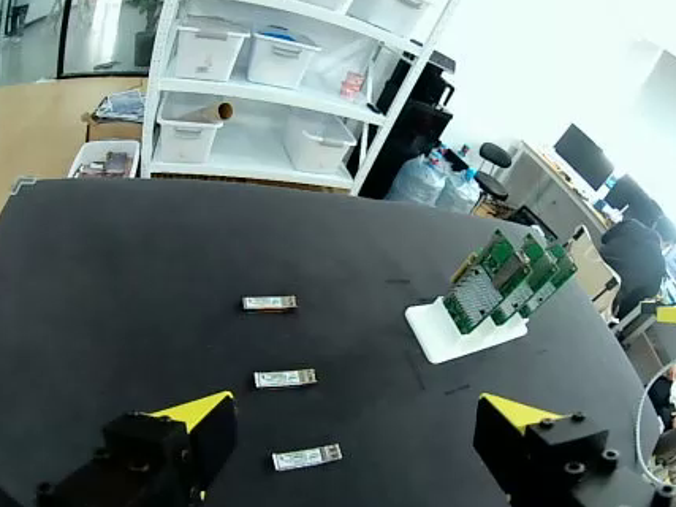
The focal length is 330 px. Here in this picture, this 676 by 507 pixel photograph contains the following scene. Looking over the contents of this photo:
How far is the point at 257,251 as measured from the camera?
386mm

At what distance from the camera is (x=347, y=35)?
1.593 meters

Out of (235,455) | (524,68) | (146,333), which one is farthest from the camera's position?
(524,68)

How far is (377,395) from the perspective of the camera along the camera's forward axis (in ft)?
1.004

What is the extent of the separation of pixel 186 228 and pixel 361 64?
5.860ft

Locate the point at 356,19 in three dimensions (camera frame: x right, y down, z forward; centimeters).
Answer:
(6.5, -99.8, 116.4)

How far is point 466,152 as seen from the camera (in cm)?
238.6

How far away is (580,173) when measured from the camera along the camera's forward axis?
237.7 cm

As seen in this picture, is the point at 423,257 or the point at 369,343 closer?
the point at 369,343

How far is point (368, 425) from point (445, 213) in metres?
0.487

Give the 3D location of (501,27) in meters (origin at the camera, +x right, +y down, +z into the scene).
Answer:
(1.090, -1.596, 1.715)

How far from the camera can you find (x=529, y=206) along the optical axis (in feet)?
10.003

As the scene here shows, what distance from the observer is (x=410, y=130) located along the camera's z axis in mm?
1806

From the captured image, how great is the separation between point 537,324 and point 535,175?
302.9cm

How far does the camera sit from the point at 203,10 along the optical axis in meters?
1.253

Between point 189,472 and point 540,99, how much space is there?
10.243 ft

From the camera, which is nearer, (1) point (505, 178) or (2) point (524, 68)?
(2) point (524, 68)

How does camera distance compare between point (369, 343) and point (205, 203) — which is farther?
point (205, 203)

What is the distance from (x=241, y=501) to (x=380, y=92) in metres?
2.078

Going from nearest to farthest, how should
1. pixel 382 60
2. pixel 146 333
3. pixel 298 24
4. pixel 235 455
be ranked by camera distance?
pixel 235 455
pixel 146 333
pixel 298 24
pixel 382 60

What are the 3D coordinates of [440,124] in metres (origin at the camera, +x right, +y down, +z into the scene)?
(0.602, -0.779, 1.819)

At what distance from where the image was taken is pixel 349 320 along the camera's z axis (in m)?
0.363

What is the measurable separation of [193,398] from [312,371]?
0.366 feet
